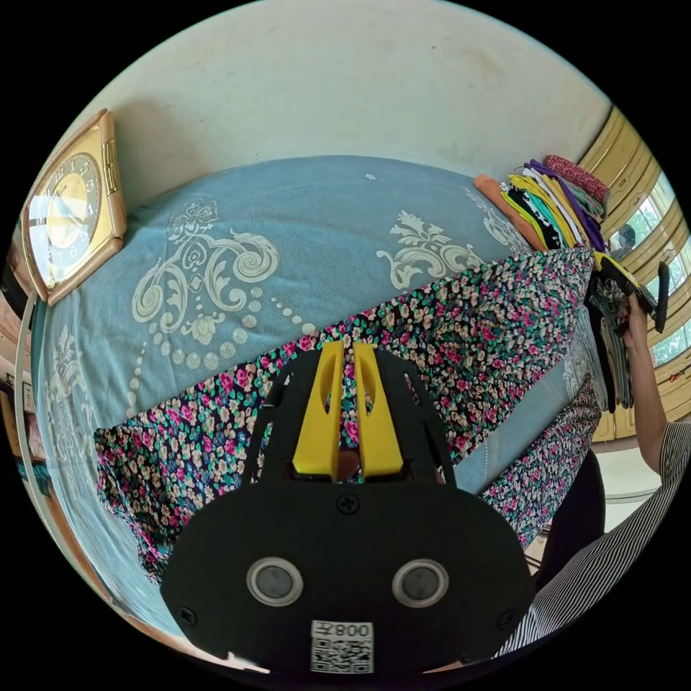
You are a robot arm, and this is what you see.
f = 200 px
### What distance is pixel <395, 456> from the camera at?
approximately 6.5 cm

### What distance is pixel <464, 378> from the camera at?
approximately 25.8 cm

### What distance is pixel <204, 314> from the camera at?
approximately 22.5 cm

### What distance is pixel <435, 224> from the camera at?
approximately 36.1 cm

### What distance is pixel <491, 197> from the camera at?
approximately 48.6 cm

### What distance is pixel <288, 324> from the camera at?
approximately 24.2 cm

